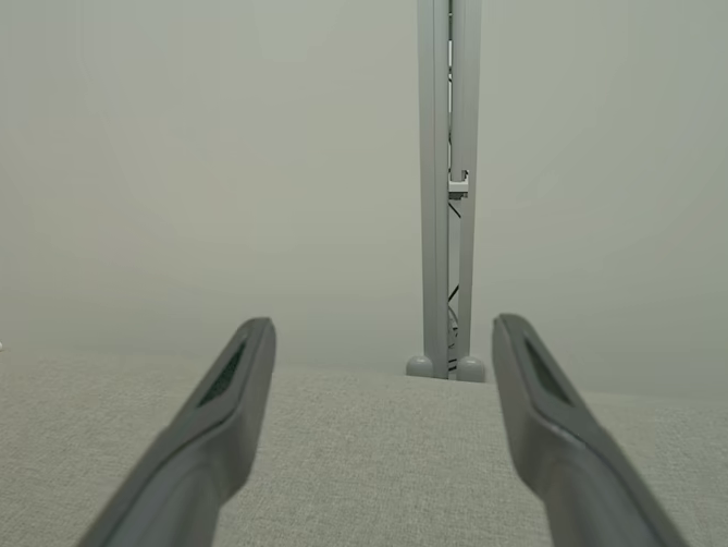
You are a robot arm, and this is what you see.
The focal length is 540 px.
camera depth of the spot at pixel 61,38 (cm) ... 69.8
distance from the spot at pixel 61,38 to the spot at pixel 155,230 (cm) ... 26.8
the spot at pixel 296,81 distance from lens (cm) ... 65.7
